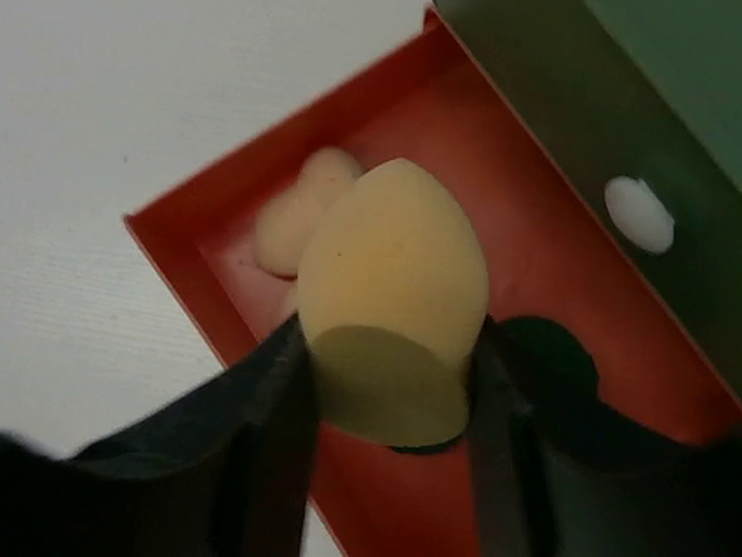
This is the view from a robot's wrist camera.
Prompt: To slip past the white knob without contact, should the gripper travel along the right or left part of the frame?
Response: left

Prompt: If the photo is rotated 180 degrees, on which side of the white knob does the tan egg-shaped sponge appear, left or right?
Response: right

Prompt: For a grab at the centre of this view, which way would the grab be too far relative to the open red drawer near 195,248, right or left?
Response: right

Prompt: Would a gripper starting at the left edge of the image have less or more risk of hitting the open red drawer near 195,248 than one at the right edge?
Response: more

